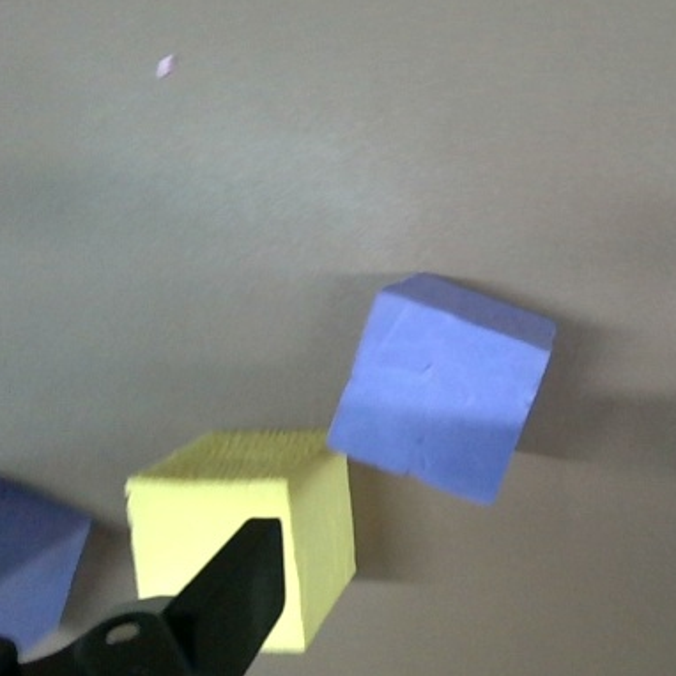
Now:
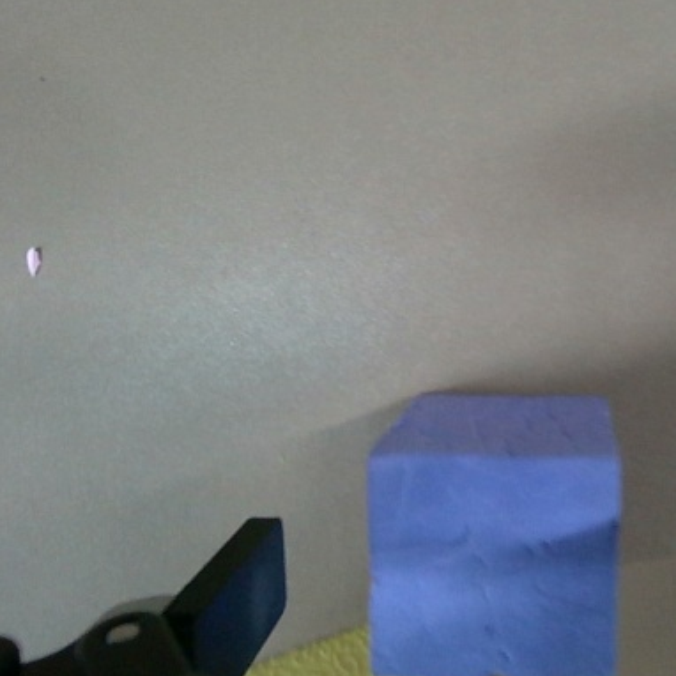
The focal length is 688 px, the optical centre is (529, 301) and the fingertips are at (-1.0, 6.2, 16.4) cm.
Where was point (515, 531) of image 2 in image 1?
[462, 378]
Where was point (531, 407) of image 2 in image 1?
[501, 308]
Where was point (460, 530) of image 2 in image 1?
[425, 364]
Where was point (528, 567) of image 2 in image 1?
[461, 406]
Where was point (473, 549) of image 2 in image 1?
[429, 380]
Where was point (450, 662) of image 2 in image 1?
[384, 453]
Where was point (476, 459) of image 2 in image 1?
[455, 318]
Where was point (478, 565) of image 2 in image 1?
[428, 393]
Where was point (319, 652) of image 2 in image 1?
[278, 434]
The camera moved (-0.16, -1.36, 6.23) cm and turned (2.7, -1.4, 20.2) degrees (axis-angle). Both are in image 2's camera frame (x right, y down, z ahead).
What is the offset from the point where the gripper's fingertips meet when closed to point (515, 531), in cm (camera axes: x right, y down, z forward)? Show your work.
Match in image 1: (462, 378)
Lens distortion: small
Corrected for the turn = (462, 378) rotated by (-2.7, 1.4, -20.2) degrees = (515, 426)
Parallax in y = 426 - 531 = -105 px
Pixels from centre = 426 - 301 = 125 px
Depth = (focal length * move down - pixels from centre * move ahead) / parallax = (688 * (-1.36) - 125 * 6.23) / (-105) = (-935.68 - 778.75) / (-105) = -1714.43 / (-105) = 16.3 cm
Right of the camera = (x - centre x) * depth / focal length = (515 - 529) * 16.3 / 688 = -0.3 cm
Down from the camera = (y - centre y) * depth / focal length = (531 - 301) * 16.3 / 688 = 5.4 cm
Offset = (right, down, depth) - fingertips = (-0.3, 5.4, 16.3) - (-1.0, 6.2, 16.4) = (0.7, -0.8, -0.1) cm
If I closed now, would that point be between the fingertips? yes
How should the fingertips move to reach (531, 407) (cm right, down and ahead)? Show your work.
Match in image 1: (501, 308)
Lens distortion: small
Corrected for the turn = (501, 308) rotated by (-2.7, 1.4, -20.2) degrees = (527, 346)
Parallax in y = 346 - 407 = -61 px
Pixels from centre = 346 - 301 = 45 px
Depth = (focal length * move down - pixels from centre * move ahead) / parallax = (688 * (-1.36) - 45 * 6.23) / (-61) = (-935.68 - 280.35) / (-61) = -1216.03 / (-61) = 19.9 cm
Right of the camera = (x - centre x) * depth / focal length = (531 - 529) * 19.9 / 688 = 0.1 cm
Down from the camera = (y - centre y) * depth / focal length = (407 - 301) * 19.9 / 688 = 3.1 cm
Offset = (right, down, depth) - fingertips = (0.1, 3.1, 19.9) - (-1.0, 6.2, 16.4) = (1.1, -3.1, 3.5) cm
If I closed now, would that point be between the fingertips? no
